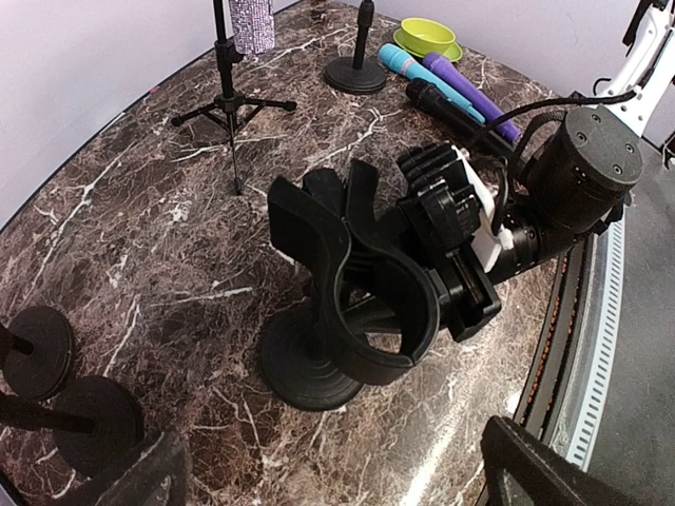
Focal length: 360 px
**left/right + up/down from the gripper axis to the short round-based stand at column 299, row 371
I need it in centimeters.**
left 3.2 cm; down 14.7 cm

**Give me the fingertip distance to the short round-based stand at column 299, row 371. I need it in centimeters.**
24.4 cm

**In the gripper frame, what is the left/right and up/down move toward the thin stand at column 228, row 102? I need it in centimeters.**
left 13.2 cm; up 9.2 cm

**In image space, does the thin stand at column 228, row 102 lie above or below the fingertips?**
above

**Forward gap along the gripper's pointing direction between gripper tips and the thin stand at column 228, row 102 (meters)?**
0.399 m

